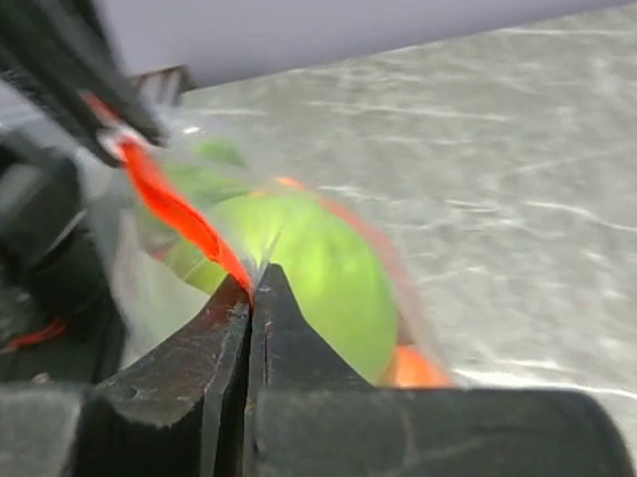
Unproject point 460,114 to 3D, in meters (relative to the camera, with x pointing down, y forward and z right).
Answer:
(-0.109, 0.550, 0.123)

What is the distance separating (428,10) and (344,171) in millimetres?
218

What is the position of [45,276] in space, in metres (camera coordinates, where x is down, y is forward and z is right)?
(0.027, 0.439, -0.195)

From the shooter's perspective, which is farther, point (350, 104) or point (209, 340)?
point (350, 104)

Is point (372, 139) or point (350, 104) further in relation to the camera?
point (350, 104)

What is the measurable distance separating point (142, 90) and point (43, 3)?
1.775 ft

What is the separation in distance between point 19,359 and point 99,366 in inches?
2.79

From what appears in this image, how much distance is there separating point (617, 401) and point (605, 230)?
0.411 feet

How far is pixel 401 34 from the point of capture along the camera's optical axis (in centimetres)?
64.9

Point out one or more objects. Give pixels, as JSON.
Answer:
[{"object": "zip strip", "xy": [170, 209]}, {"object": "green fruit", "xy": [318, 259]}]

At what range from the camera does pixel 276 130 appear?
23.22 inches

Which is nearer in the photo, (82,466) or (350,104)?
(82,466)

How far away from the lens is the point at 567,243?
445 mm

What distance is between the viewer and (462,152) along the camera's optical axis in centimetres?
52.0

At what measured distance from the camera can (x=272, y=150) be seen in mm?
573

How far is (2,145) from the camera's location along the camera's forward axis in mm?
396

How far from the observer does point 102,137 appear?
186mm

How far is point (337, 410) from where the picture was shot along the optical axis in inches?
1.34
